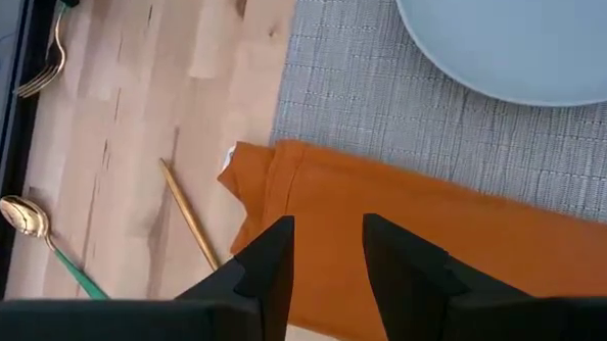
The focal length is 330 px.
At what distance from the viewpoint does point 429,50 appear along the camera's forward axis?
0.222 metres

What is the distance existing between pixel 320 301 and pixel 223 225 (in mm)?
105

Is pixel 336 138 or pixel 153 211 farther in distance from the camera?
pixel 153 211

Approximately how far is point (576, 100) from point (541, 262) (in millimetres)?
98

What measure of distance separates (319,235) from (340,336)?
7.1cm

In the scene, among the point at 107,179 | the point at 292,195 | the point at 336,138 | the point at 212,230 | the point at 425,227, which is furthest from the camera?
the point at 107,179

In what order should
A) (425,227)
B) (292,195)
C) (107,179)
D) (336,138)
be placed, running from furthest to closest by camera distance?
(107,179) > (336,138) > (292,195) > (425,227)

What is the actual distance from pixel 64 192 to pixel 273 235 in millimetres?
339

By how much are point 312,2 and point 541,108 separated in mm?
184

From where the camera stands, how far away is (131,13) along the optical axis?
31.5 centimetres

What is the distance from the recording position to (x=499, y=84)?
0.698ft

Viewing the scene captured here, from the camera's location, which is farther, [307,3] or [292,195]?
[307,3]

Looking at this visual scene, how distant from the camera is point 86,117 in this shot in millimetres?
326

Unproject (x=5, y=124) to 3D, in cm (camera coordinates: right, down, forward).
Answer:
(-30.5, -4.8, 33.0)

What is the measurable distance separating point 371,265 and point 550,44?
215 millimetres

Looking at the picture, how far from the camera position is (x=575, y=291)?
0.188m

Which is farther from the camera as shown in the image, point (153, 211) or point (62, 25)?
point (62, 25)

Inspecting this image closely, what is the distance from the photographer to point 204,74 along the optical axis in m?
0.290

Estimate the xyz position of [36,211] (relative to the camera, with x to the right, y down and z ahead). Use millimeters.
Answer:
(-271, 42, 327)

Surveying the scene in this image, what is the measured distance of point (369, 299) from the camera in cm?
22.1

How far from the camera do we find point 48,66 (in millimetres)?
341

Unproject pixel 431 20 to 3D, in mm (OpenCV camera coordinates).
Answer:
(91, -106, 235)

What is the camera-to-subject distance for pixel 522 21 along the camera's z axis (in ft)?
0.725
